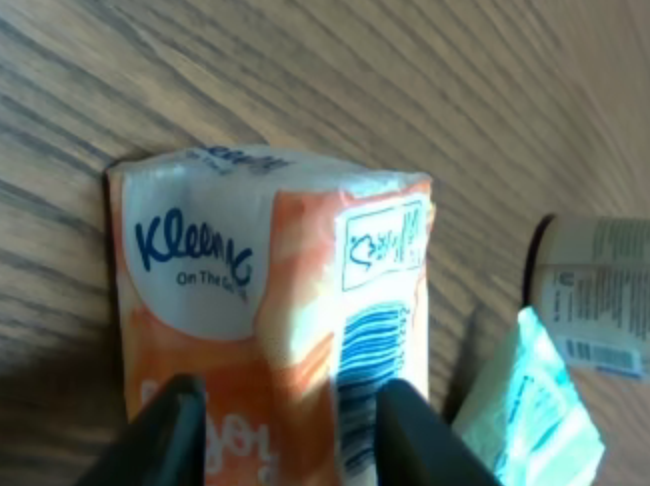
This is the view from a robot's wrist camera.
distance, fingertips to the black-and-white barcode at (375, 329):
0.017 metres
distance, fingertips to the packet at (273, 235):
0.028 metres
